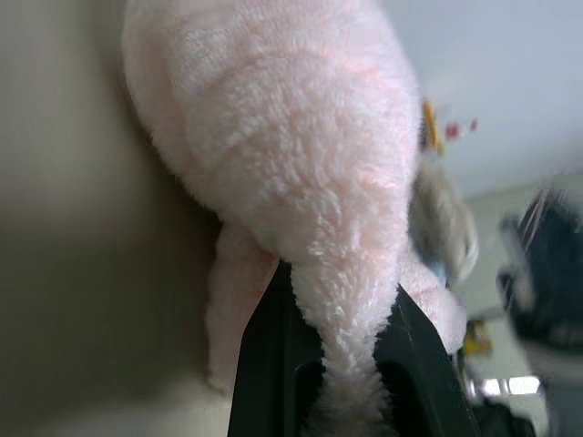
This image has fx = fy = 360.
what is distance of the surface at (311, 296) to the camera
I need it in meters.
0.061
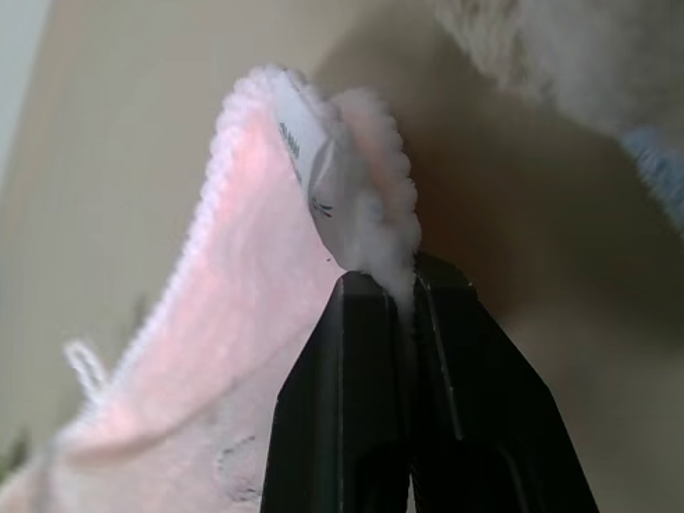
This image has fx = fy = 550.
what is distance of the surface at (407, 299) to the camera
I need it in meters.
0.080
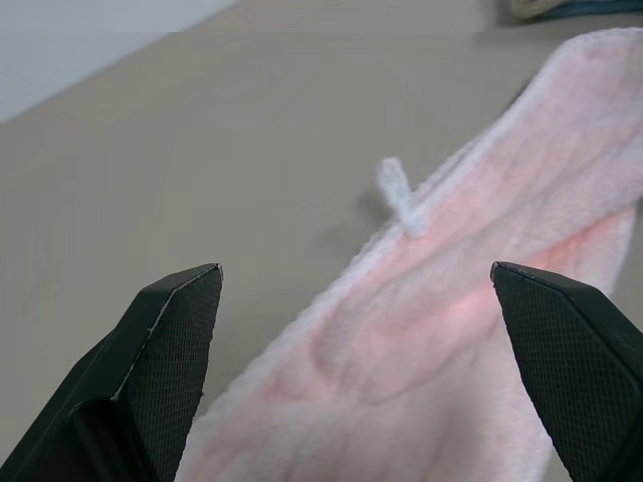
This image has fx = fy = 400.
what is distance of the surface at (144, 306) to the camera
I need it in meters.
0.072
